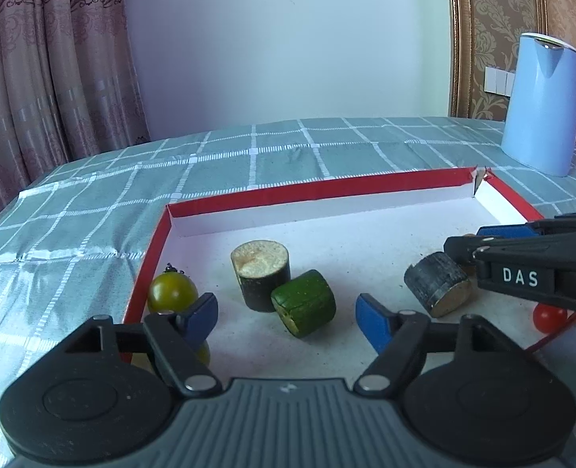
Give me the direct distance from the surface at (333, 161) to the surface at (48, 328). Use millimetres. They're about 373 millimeters apart.
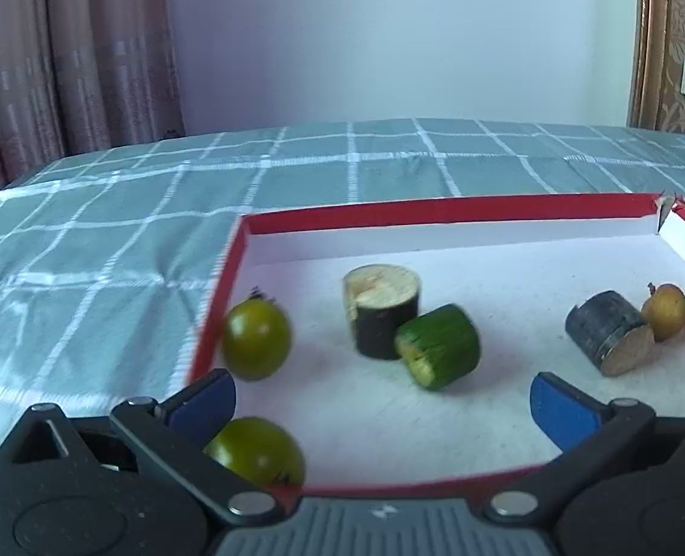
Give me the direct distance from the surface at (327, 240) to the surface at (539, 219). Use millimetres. They're about 146 millimeters apart.
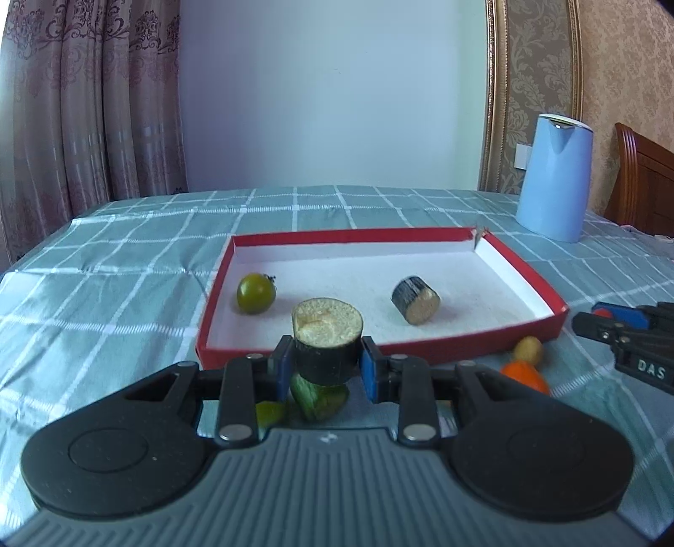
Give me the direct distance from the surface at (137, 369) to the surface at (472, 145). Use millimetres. They're about 1201 millimeters apart.
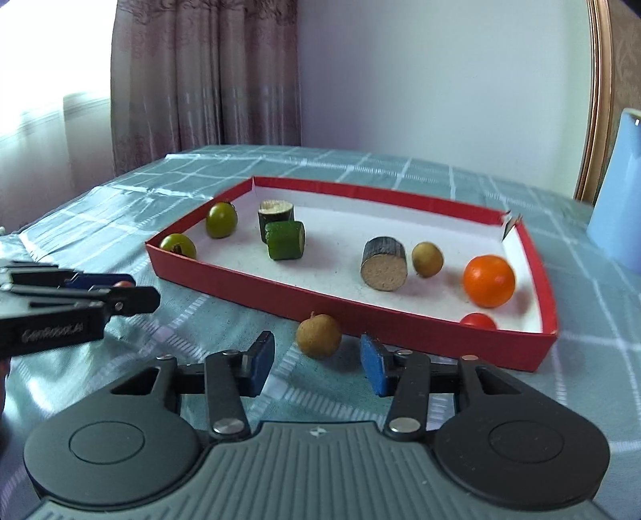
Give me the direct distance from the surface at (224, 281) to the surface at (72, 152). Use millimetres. They're about 976 millimeters apart.
